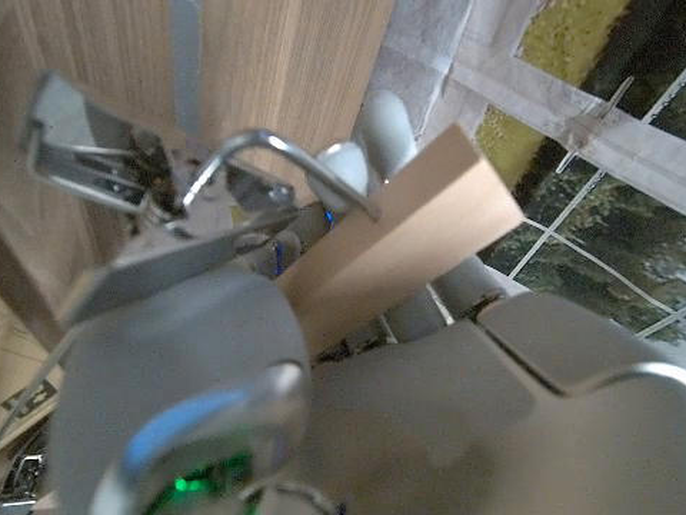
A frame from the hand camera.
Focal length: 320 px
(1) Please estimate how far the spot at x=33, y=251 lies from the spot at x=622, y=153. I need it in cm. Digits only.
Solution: 44.0
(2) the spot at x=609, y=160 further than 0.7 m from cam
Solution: nope
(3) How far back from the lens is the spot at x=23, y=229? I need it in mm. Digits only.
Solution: 172
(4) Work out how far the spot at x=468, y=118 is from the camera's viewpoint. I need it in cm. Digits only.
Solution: 36.9
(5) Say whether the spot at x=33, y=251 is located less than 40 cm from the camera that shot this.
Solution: yep
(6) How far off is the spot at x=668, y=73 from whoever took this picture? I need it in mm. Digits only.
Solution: 246
